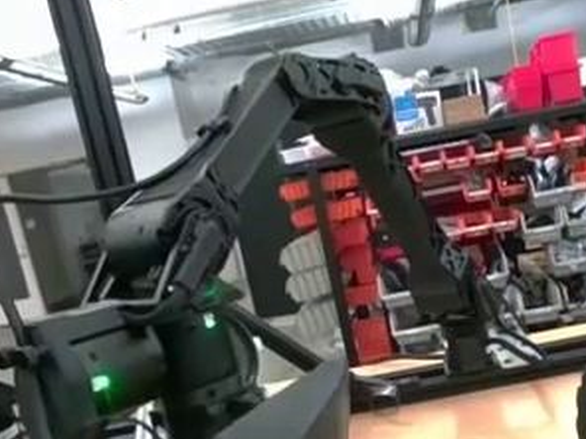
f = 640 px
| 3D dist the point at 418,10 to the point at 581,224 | 9.9 ft. |
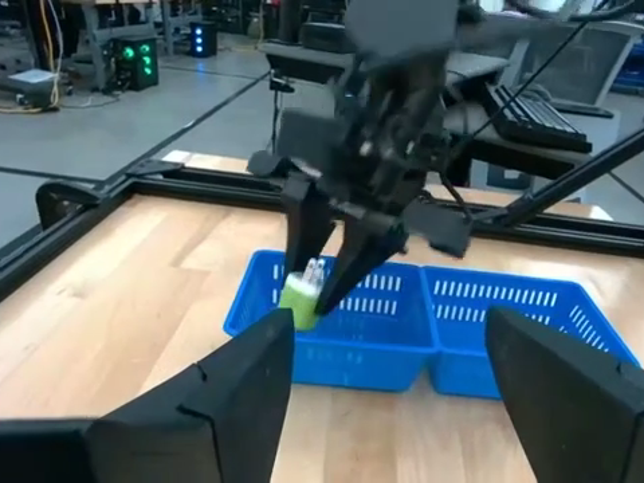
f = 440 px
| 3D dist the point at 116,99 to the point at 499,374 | 15.1 ft. |
